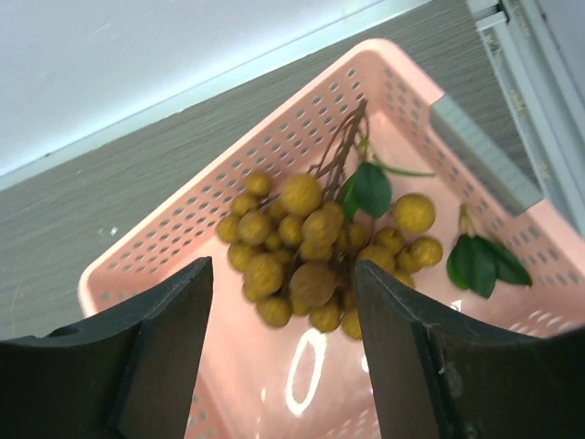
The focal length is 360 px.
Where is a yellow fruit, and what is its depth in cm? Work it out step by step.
Pixel: (413, 210)
Edges: (399, 198), (429, 229)
Size in the image = sqrt((429 - 399)**2 + (229 - 198)**2) = 43 px
True size ~ 2.7 cm
Distance from the camera = focal length * true size / size in the image = 360 * 2.7 / 43 = 22.6 cm
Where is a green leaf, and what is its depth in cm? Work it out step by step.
Pixel: (372, 191)
Edges: (372, 163), (372, 216)
Size in the image = 216 - 163 = 53 px
True size ~ 3.6 cm
Distance from the camera = focal length * true size / size in the image = 360 * 3.6 / 53 = 24.5 cm
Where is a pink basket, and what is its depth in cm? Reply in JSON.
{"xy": [293, 381], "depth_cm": 29.2}
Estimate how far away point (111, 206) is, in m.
0.397
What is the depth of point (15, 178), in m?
0.462
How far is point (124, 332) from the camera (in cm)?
7.4
